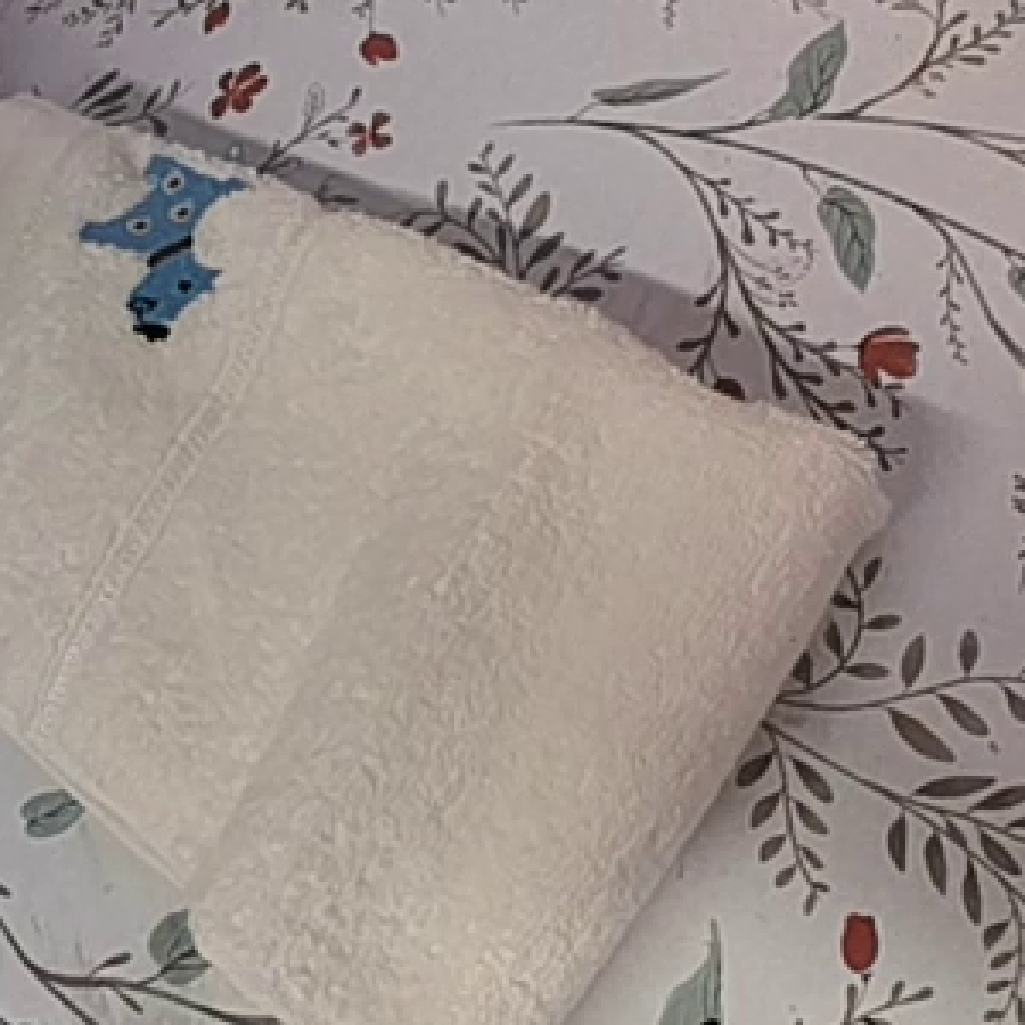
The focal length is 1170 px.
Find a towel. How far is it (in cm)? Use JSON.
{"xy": [374, 596], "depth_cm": 20.3}
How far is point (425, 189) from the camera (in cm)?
25.0
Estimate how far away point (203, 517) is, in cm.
22.8
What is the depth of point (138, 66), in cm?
30.5
